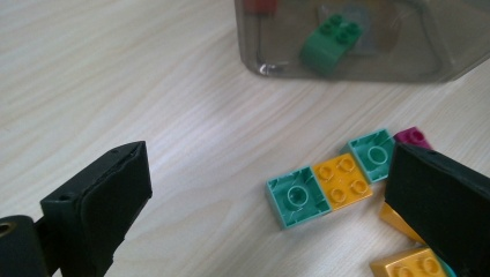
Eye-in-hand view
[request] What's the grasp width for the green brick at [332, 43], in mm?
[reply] Roughly 32 millimeters.
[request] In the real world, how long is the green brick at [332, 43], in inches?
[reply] Roughly 2.1 inches.
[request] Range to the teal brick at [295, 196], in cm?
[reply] Roughly 16.2 centimeters.
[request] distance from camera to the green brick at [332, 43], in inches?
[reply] Roughly 8.4 inches.
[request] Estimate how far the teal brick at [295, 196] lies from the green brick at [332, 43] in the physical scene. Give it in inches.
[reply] Roughly 5.3 inches.
